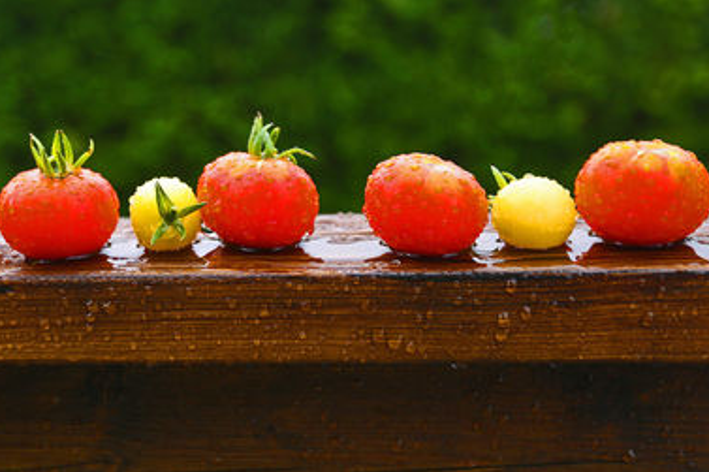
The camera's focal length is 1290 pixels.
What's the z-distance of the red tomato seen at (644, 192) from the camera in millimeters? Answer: 410
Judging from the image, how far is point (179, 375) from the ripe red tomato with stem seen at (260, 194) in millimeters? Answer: 64
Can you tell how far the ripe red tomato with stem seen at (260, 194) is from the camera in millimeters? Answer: 417
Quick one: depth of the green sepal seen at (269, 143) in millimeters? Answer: 432
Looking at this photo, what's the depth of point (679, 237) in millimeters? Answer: 421
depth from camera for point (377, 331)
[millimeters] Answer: 387
